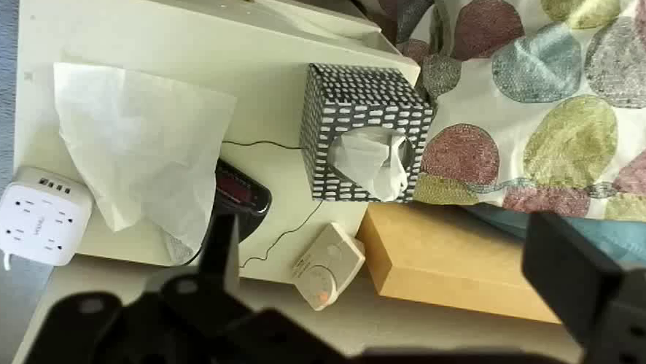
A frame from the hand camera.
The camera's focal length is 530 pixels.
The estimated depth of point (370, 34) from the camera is 82.5 centimeters.
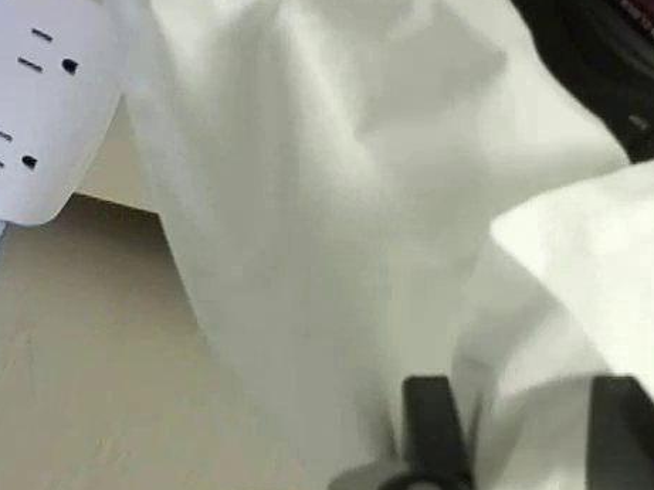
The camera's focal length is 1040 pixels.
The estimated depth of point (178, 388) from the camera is 42.3 centimeters.
